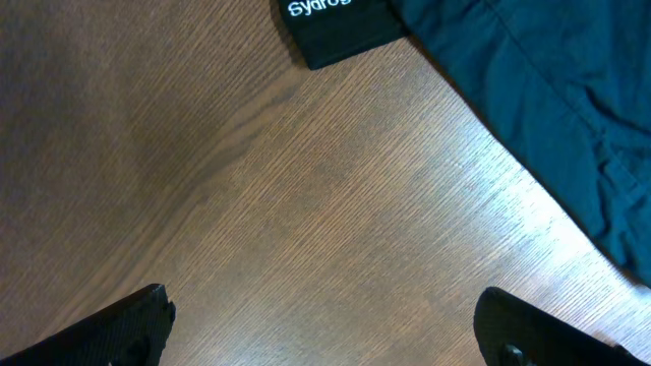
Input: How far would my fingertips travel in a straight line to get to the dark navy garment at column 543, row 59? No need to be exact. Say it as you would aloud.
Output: twenty-two centimetres
